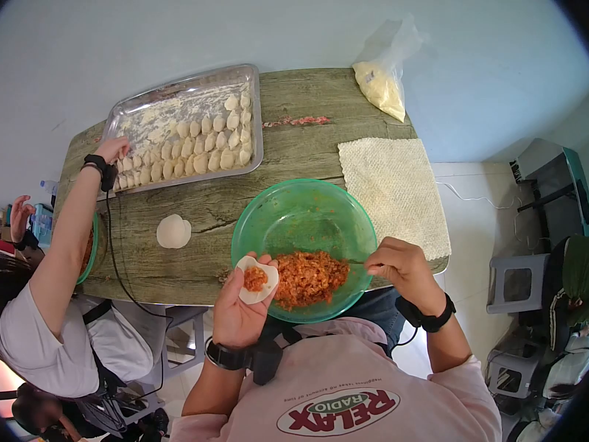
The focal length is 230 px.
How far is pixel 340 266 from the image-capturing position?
406 millimetres

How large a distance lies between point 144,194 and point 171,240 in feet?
0.497

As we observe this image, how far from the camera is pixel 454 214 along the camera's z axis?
5.006 ft

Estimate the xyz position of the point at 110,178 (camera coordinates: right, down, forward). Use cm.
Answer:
(-43.0, -9.7, 39.5)

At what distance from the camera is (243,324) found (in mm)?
285

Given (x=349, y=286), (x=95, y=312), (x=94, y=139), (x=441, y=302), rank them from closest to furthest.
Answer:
1. (x=441, y=302)
2. (x=349, y=286)
3. (x=95, y=312)
4. (x=94, y=139)

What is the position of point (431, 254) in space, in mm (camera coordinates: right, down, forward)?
(295, 73, 421)

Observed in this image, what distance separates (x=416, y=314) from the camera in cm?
28.8

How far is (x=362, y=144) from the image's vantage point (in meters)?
0.469

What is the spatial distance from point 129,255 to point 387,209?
0.592m

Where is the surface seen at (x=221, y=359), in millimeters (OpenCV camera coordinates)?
(-94, 187, 251)

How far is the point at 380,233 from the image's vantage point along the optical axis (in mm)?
429

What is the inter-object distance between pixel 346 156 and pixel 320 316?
1.072 feet

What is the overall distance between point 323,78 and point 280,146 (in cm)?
26.1

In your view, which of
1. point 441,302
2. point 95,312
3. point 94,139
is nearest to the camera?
point 441,302

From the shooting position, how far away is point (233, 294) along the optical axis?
0.289 metres

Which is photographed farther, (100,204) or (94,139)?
(94,139)

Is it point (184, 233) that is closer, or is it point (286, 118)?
point (184, 233)

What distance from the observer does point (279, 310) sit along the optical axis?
0.340 m

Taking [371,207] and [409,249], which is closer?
[409,249]

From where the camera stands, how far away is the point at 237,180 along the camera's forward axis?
466 mm

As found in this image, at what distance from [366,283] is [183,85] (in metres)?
0.665

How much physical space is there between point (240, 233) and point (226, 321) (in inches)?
5.94
